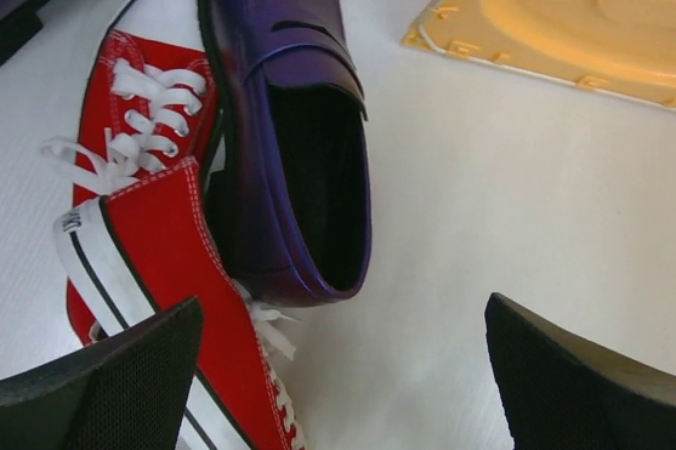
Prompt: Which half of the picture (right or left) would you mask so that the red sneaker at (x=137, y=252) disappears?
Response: left

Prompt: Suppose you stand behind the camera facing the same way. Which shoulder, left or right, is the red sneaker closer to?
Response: left

